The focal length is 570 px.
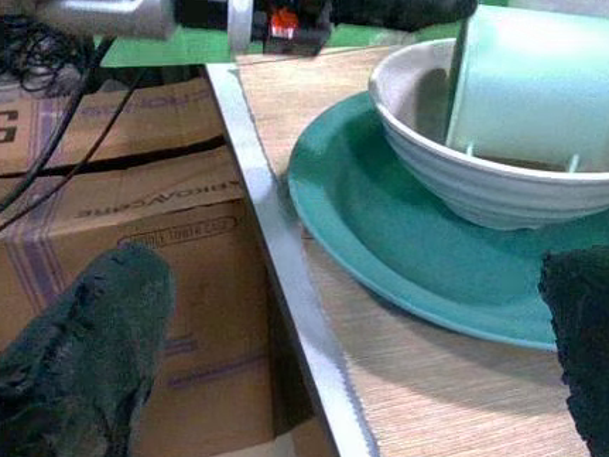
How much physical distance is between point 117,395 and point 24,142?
0.769m

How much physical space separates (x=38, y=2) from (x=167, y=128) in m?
0.538

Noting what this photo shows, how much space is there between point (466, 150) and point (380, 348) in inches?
4.33

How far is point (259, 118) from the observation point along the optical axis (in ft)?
1.337

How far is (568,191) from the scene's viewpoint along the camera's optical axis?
0.229 metres

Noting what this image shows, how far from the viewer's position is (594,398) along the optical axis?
8.4 cm

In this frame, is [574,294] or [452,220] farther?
[452,220]

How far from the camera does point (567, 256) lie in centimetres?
9.3

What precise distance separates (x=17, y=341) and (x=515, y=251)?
256 millimetres

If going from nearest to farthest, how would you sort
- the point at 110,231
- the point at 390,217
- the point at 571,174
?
the point at 571,174, the point at 390,217, the point at 110,231

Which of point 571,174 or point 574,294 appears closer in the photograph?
point 574,294

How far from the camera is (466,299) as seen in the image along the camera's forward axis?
10.15 inches

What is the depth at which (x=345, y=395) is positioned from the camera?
231 mm

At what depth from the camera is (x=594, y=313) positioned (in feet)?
0.272

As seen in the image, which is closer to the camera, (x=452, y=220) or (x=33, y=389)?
(x=33, y=389)

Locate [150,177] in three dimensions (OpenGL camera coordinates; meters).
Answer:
(-0.182, 0.059, -0.678)

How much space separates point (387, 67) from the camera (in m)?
0.311

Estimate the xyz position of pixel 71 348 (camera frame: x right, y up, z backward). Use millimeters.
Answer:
(-28, -14, -68)

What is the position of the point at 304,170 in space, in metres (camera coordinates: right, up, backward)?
(0.000, 0.030, -0.296)

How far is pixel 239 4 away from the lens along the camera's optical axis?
235 millimetres

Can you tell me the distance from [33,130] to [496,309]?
70.8cm

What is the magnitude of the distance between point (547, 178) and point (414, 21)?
93 mm

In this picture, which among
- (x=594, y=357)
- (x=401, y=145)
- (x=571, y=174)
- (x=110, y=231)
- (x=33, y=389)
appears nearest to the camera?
(x=33, y=389)
